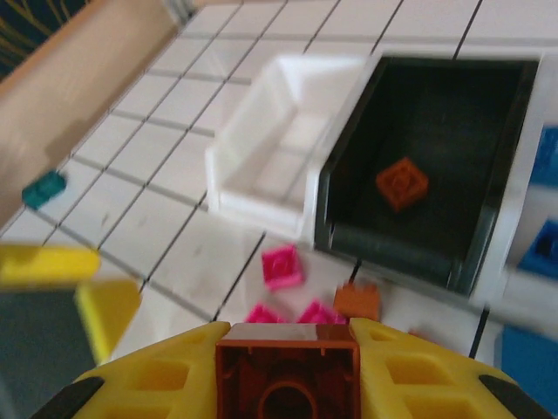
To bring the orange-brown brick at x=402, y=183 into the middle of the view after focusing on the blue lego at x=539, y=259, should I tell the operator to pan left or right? left
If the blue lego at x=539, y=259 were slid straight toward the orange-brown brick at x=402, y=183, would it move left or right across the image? left
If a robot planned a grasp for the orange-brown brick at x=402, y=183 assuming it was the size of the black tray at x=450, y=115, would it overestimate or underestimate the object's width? overestimate
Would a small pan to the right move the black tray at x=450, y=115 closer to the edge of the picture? no
